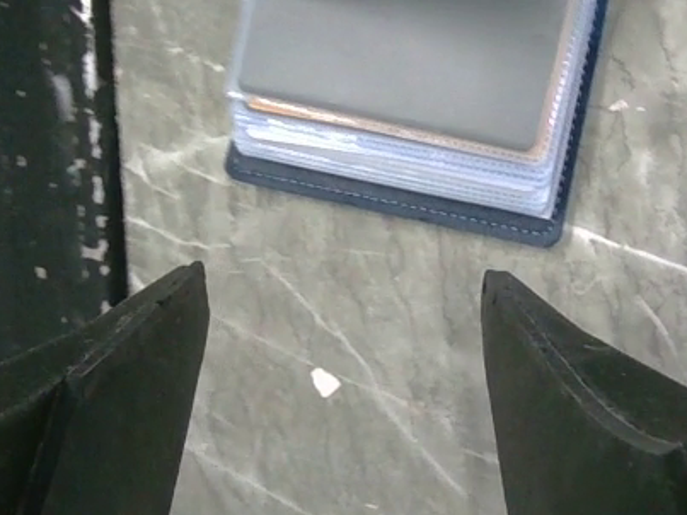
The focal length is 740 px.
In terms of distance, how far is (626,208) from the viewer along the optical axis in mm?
204

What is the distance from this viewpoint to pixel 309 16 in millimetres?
201

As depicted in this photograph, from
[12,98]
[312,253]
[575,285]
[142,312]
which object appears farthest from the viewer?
[12,98]

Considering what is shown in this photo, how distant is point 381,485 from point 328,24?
0.483ft

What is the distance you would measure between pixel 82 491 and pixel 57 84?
0.665 feet

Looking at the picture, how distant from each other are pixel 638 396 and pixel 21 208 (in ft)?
0.81

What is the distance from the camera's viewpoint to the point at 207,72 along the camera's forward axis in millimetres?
238

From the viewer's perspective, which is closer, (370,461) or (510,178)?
(510,178)

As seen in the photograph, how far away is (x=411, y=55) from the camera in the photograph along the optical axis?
0.635ft

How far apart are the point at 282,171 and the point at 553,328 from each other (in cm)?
13.2

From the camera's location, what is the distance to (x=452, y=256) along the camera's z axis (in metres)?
0.22

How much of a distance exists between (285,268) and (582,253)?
9.3cm

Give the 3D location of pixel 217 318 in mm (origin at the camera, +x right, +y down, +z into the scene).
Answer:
(-43, 20, 256)

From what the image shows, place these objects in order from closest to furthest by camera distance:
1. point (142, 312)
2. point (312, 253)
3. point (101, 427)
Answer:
point (101, 427) → point (142, 312) → point (312, 253)

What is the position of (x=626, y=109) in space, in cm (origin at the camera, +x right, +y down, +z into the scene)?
(7.8, -4.1, 19.8)

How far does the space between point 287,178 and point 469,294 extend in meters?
0.07

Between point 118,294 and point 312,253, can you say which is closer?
point 312,253

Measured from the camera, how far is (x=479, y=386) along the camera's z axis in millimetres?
229

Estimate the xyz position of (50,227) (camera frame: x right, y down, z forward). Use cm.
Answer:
(-10.6, -1.1, 27.1)

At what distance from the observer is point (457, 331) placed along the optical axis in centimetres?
22.8

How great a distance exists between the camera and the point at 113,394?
99 millimetres

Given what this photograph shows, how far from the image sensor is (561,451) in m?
0.09

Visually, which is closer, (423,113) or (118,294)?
(423,113)
